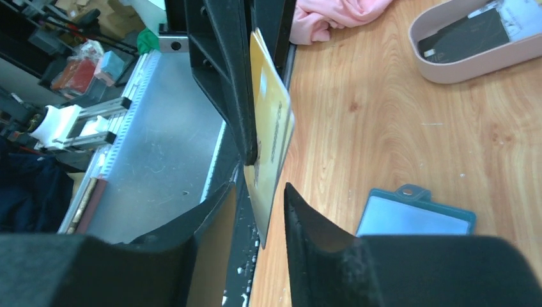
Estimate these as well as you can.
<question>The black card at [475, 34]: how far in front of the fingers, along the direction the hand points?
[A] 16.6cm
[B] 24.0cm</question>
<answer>B</answer>
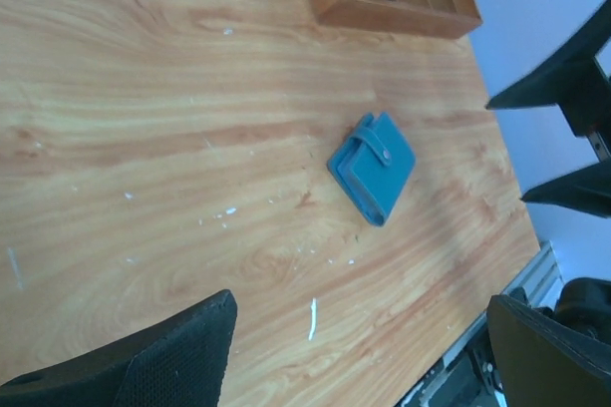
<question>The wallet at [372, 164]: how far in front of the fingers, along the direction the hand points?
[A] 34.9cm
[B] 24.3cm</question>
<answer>B</answer>
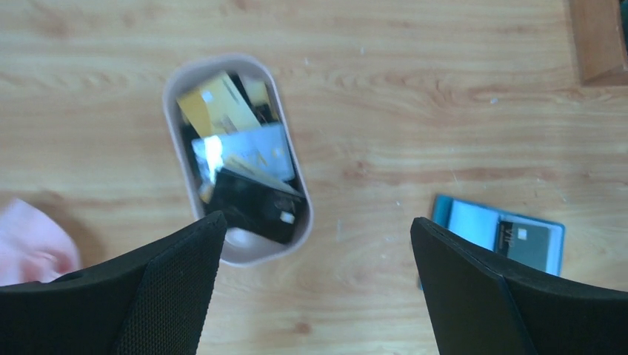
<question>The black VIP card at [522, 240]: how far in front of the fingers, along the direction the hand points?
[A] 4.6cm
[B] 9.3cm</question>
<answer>B</answer>
